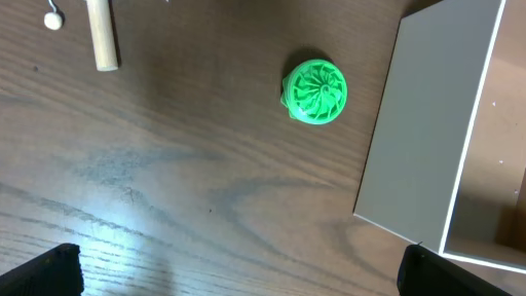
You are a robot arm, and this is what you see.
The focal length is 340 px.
On which side, left or right, of the fingers is the green round toy seen at x=313, y=97? right
14 centimetres forward along the gripper axis — would that still leave it short of the green round toy seen at x=313, y=97? yep
